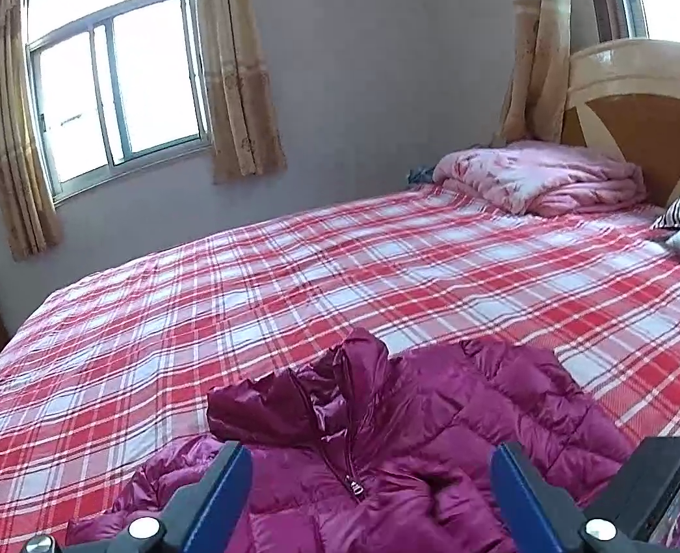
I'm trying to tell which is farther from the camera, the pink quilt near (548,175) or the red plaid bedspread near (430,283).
the pink quilt

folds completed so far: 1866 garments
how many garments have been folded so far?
1866 garments have been folded so far.

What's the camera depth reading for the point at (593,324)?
approximately 0.464 m

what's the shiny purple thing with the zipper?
it's a quilted puffer jacket.

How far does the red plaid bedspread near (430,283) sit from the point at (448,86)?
approximately 1.927 m

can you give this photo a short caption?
gripper over a puffer jacket

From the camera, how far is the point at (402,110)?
approximately 2.212 m

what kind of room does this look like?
a bedroom

